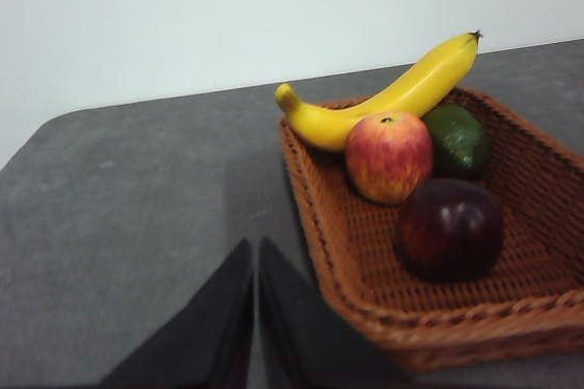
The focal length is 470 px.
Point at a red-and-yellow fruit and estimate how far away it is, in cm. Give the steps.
Position in the image: (390, 156)
Opposite edges: (388, 112), (388, 204)
Apparent size = 204 − 112 = 92 px
Actual size ≈ 7.4 cm
Distance = focal length × actual size ÷ apparent size = 470 × 7.4 ÷ 92 = 37.8 cm
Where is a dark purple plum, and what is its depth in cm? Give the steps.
Position in the image: (448, 228)
Opposite edges: (449, 178), (449, 281)
Apparent size = 281 − 178 = 103 px
Actual size ≈ 6.4 cm
Distance = focal length × actual size ÷ apparent size = 470 × 6.4 ÷ 103 = 29.2 cm
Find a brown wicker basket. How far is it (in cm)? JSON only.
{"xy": [542, 170], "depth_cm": 34.5}
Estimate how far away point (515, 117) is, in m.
0.395
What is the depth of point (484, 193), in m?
0.290
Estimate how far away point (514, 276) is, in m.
0.306
